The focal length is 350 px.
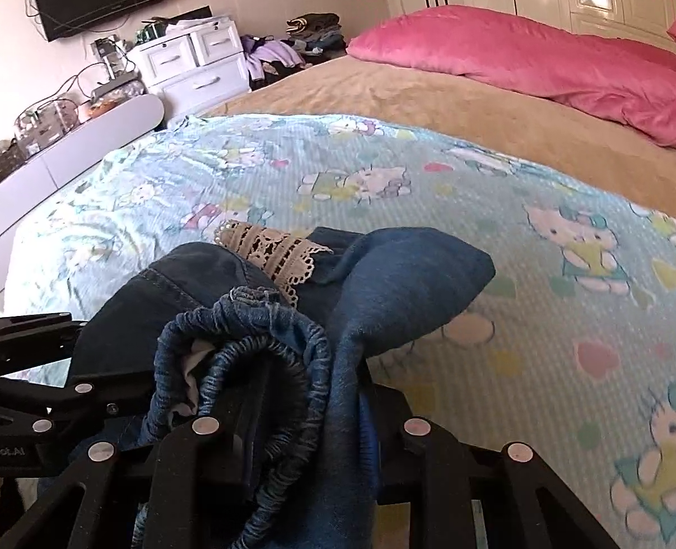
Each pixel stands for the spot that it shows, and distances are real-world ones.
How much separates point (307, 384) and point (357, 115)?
559 mm

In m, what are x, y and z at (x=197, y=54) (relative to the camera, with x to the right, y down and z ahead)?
(-0.653, -1.081, 1.331)

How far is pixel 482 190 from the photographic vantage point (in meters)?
0.322

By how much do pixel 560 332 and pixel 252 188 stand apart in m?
0.368

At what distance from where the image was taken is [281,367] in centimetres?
10.7

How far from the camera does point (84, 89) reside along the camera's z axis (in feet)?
3.930

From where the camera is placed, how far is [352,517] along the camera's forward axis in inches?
3.48

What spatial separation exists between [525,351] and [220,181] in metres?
0.421

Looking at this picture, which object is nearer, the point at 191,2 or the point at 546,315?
the point at 546,315

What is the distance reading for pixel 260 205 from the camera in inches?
14.78

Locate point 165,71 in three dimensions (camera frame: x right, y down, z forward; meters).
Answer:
(-0.787, -0.970, 1.272)

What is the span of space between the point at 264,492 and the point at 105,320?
122 millimetres

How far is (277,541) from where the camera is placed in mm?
86

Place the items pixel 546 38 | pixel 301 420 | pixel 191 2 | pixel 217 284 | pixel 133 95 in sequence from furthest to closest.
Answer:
pixel 191 2
pixel 133 95
pixel 546 38
pixel 217 284
pixel 301 420

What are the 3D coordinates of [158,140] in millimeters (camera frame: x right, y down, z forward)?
(-425, -329, 707)

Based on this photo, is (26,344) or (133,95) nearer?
(26,344)

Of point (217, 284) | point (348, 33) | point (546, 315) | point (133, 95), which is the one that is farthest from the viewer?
point (348, 33)

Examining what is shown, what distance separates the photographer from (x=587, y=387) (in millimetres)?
157

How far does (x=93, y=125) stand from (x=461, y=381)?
1582mm

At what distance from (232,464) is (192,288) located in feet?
0.352

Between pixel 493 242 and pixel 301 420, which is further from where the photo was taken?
pixel 493 242

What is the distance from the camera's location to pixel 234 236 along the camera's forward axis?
196 millimetres

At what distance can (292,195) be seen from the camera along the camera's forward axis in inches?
14.93
